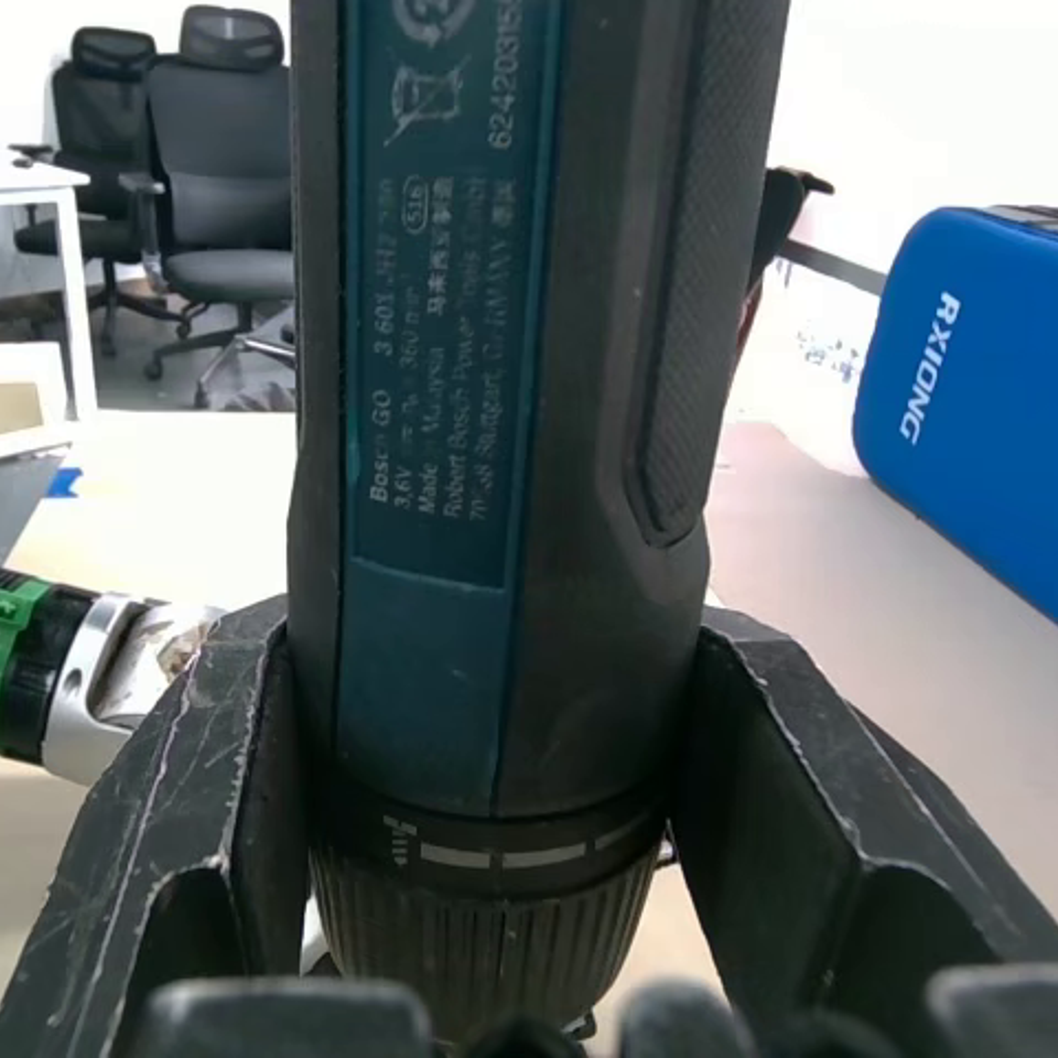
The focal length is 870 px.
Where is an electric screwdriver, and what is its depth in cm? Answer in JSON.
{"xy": [523, 263], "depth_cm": 5.7}
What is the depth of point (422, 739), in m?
0.070
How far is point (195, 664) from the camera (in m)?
0.075
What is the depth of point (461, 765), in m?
0.070
